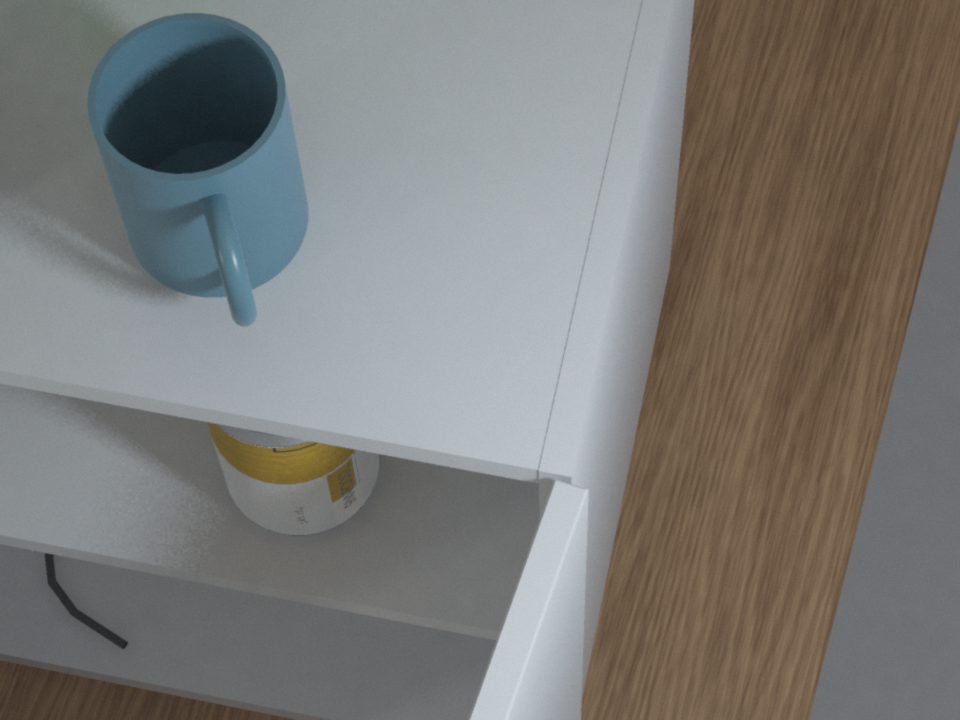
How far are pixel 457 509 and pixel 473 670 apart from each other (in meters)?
0.195

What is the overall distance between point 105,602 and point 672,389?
34.7 cm

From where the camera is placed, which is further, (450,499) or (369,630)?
(369,630)

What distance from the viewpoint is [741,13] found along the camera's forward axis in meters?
1.479

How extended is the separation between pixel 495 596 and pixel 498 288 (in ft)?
0.667

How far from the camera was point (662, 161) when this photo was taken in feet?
3.702

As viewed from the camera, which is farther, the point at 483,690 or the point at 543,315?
the point at 543,315

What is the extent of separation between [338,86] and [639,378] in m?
0.352

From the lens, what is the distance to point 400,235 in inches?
37.49

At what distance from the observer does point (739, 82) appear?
1456mm

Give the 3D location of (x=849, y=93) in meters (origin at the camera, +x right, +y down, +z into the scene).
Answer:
(0.229, -0.165, 1.450)

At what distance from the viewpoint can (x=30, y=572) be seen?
4.296 feet

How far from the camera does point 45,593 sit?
4.277 feet

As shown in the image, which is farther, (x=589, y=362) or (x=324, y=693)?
(x=324, y=693)

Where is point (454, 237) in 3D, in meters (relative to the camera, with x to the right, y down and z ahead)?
(-0.010, -0.050, 0.951)

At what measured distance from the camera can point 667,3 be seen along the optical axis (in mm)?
999

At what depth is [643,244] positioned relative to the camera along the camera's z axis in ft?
3.594

